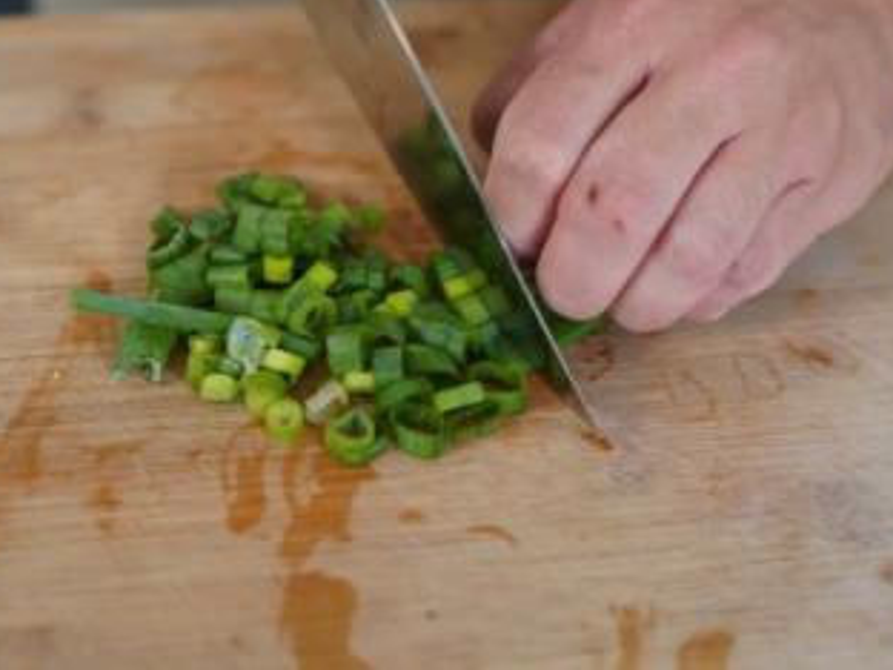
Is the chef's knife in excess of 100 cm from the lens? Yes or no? no
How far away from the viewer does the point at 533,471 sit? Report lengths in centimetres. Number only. 59.3
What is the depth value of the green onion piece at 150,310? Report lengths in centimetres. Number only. 61.3
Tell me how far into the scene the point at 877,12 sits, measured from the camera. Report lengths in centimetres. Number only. 64.8
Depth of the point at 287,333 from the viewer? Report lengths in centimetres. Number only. 61.7
